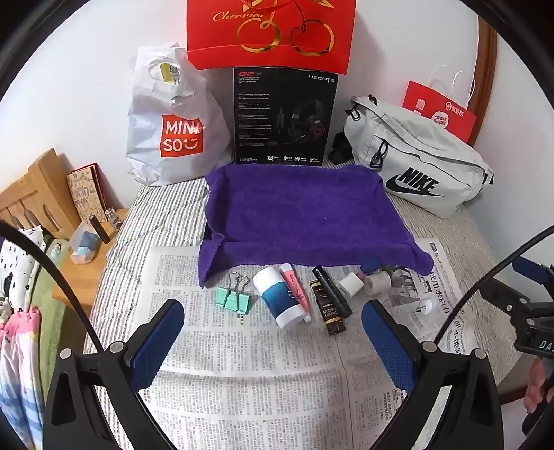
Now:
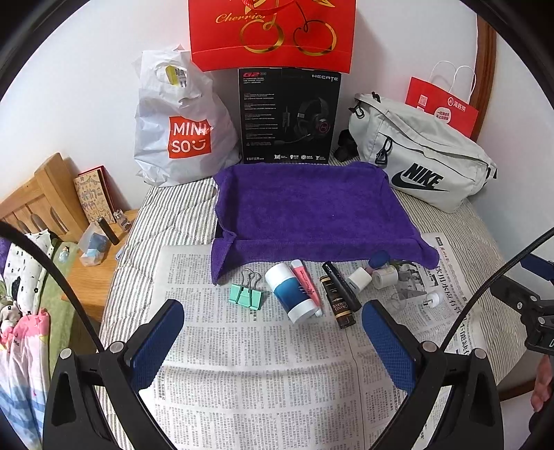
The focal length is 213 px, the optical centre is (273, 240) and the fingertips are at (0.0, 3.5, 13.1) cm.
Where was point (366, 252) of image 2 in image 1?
[358, 257]
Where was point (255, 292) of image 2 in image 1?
[243, 296]
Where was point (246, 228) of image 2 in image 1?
[235, 230]
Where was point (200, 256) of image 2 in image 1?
[188, 257]
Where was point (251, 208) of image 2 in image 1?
[241, 210]
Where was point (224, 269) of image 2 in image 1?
[212, 271]
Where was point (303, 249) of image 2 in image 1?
[293, 253]
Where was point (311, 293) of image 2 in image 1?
[300, 298]
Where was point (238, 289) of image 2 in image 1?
[225, 292]
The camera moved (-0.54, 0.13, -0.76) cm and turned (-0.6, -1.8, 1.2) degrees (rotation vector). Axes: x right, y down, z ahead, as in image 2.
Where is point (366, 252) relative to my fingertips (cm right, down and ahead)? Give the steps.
Match in image 1: (358, 257)
Lens distortion: small
Without the rotation = (358, 257) rotated by (0.6, 1.8, -1.2) degrees = (366, 253)
Disparity in y = 253 - 252 = 1 px, too small to triangulate
Depth by eye ≈ 30.0 cm
Right of the camera ≈ 14.0 cm
Down from the camera ≈ 1.8 cm
Offset = (right, down, depth) - fingertips = (14.0, 1.8, 30.0) - (0.0, 3.5, 13.1) = (14.0, -1.7, 16.9) cm
Between the fingers? no
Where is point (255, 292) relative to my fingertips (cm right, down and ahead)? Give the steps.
Match in image 1: (243, 296)
Lens distortion: small
Without the rotation = (243, 296) rotated by (0.6, 1.8, -1.2) degrees = (251, 294)
Disparity in x = 251 - 255 = -4 px, too small to triangulate
Depth by eye ≈ 26.3 cm
Right of the camera ≈ -2.2 cm
Down from the camera ≈ 6.6 cm
Offset = (right, down, depth) - fingertips = (-2.2, 6.6, 26.3) - (0.0, 3.5, 13.1) = (-2.2, 3.1, 13.2) cm
Between the fingers? no
